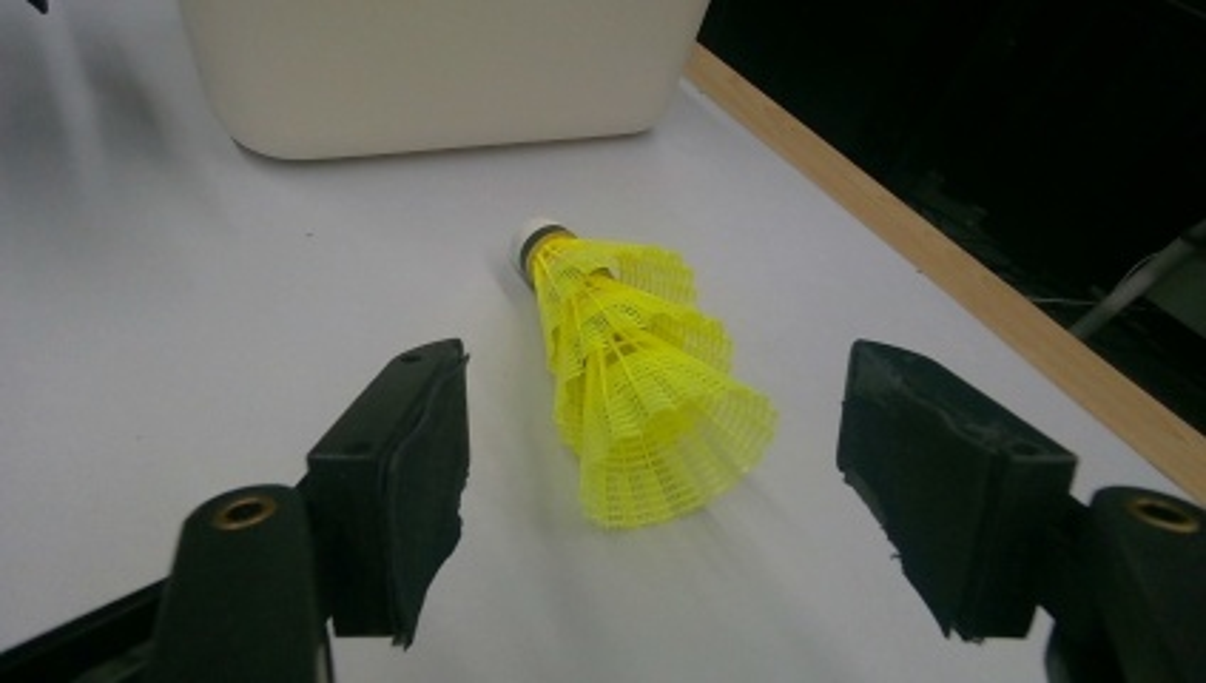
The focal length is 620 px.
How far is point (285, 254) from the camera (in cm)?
24.8
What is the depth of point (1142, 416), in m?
0.343
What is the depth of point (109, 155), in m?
0.261
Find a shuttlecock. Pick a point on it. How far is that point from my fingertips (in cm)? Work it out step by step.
Where the fingertips would meet: at (650, 377), depth ≈ 11.2 cm
Shuttlecock: at (641, 385), depth ≈ 18.2 cm
Ahead = object depth - fingertip depth = 18.2 - 11.2 = 7.0 cm
Right of the fingertips ≈ 0.3 cm
Down from the fingertips ≈ 0.7 cm
Total distance = √(ahead² + right² + down²) = √(7.0² + 0.3² + 0.7²) = 7.0 cm
